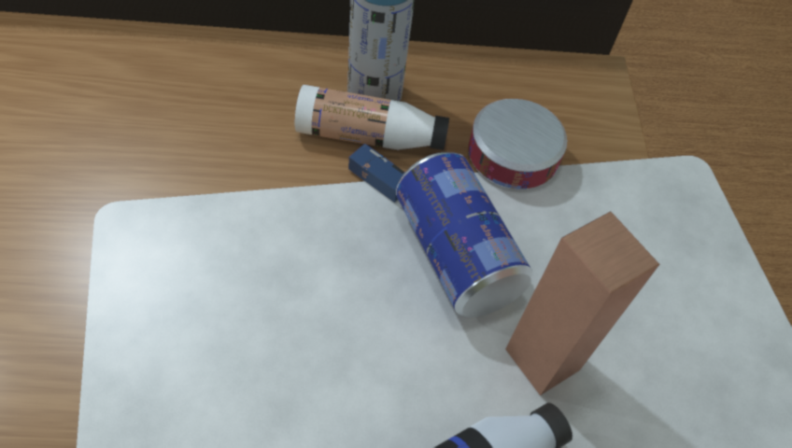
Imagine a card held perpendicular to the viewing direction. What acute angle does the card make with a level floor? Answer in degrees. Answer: 34
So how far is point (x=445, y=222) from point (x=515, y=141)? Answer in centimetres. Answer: 13.0
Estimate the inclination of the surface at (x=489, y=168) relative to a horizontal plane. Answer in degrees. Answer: 90
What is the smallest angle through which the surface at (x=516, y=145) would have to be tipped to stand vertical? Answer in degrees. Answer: 90
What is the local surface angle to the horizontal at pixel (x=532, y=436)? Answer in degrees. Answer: 26
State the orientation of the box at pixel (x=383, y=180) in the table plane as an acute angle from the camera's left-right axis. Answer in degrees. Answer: 40
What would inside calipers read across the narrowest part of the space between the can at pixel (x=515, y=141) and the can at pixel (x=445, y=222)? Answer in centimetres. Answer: 2.6
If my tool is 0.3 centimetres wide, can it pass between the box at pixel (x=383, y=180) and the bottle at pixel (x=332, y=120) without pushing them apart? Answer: Yes
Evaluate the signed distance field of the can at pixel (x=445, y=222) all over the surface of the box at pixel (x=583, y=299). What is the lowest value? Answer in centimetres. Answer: 2.5
